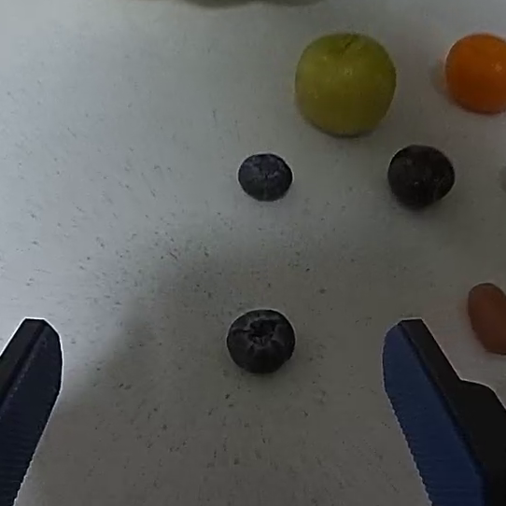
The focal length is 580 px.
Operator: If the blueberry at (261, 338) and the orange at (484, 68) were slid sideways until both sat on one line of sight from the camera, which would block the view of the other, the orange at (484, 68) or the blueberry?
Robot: The blueberry
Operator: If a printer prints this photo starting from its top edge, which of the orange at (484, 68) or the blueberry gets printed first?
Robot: The orange
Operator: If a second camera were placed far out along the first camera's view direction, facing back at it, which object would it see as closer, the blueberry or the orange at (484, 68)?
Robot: The orange
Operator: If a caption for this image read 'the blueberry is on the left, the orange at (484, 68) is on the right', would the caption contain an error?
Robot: No
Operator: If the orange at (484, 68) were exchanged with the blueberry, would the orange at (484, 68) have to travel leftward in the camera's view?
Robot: Yes
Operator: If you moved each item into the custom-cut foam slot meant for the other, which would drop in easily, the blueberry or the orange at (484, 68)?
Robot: The blueberry
